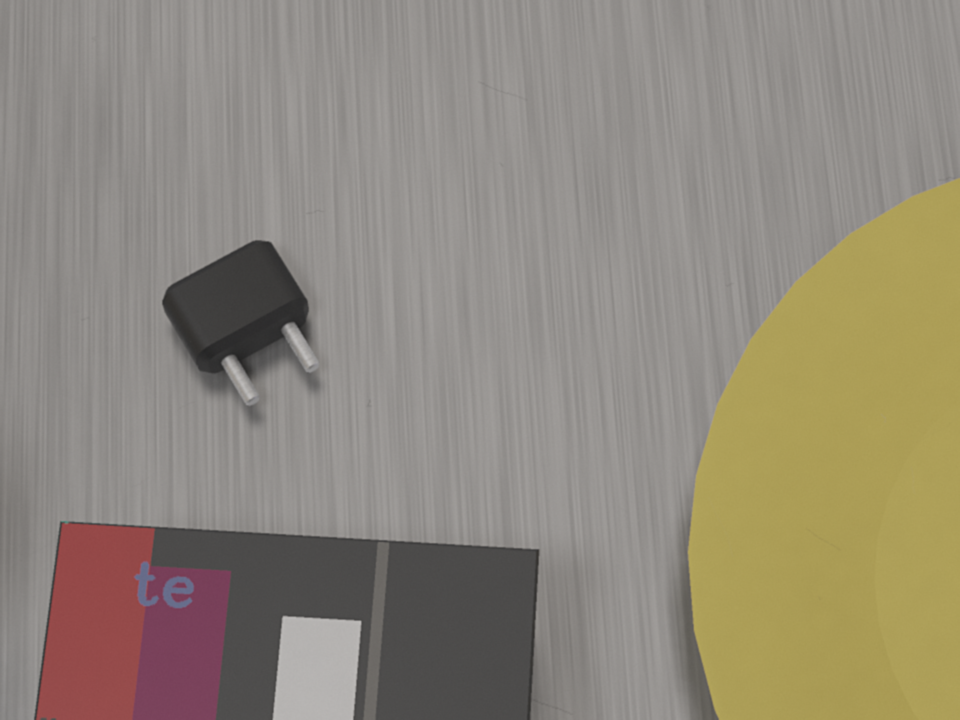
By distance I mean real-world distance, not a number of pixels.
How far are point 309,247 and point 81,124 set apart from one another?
7.8 centimetres

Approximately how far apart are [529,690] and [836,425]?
0.448 ft

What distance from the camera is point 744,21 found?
0.705 metres

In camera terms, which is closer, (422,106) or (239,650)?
(239,650)

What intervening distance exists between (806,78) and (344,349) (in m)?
0.160

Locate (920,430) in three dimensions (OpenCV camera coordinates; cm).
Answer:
(12.2, 1.9, 65.3)

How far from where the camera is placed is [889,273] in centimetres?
65.5

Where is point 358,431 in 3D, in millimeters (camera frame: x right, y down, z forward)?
(-34, 20, 658)

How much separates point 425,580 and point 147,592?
0.067 metres

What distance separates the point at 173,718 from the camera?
1.825 feet

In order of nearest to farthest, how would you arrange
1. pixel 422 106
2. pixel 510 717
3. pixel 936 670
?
1. pixel 510 717
2. pixel 936 670
3. pixel 422 106

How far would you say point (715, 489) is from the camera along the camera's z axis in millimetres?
628

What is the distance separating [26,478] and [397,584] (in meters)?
0.137

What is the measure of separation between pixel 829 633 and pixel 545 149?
0.541 ft

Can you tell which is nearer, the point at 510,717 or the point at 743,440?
the point at 510,717

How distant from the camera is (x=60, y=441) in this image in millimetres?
656

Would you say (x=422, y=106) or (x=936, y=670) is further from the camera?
(x=422, y=106)

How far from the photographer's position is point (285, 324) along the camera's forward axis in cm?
65.8

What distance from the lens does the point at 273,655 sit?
0.562 meters

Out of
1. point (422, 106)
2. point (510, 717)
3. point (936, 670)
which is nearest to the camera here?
point (510, 717)

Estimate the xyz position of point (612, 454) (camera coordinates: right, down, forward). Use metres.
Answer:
(0.037, 0.026, 0.655)

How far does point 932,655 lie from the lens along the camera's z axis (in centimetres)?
63.0

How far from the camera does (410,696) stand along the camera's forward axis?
558mm
